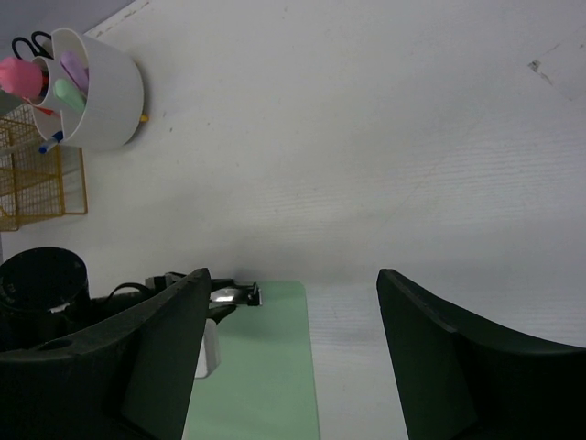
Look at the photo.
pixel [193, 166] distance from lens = 0.48 meters
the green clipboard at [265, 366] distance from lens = 0.43 meters
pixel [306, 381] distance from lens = 0.40 meters
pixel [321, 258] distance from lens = 0.39 meters
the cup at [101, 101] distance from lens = 0.45 meters
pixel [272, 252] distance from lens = 0.42 meters
